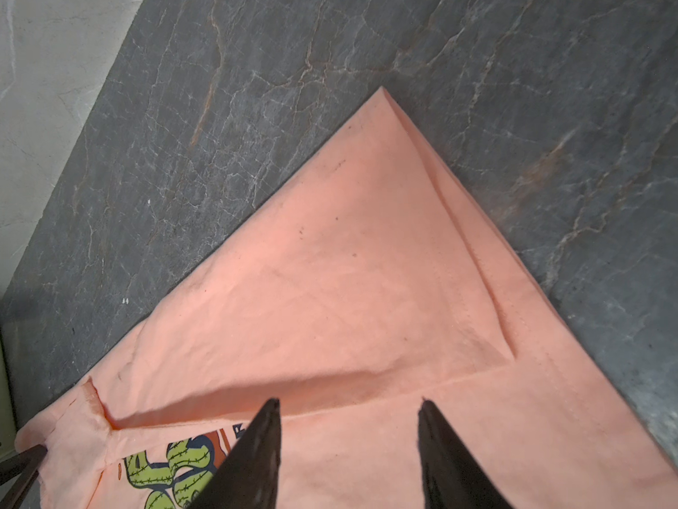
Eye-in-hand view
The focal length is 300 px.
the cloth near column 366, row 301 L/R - Right
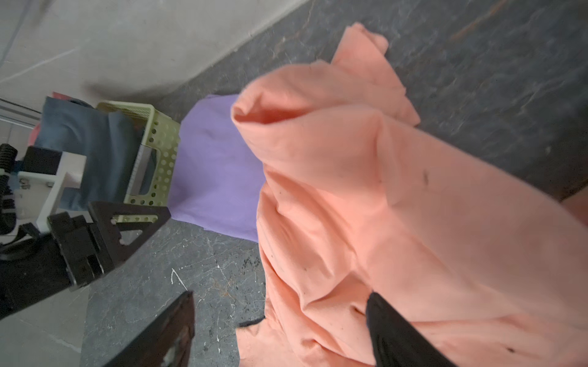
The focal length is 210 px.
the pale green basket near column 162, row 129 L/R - Left
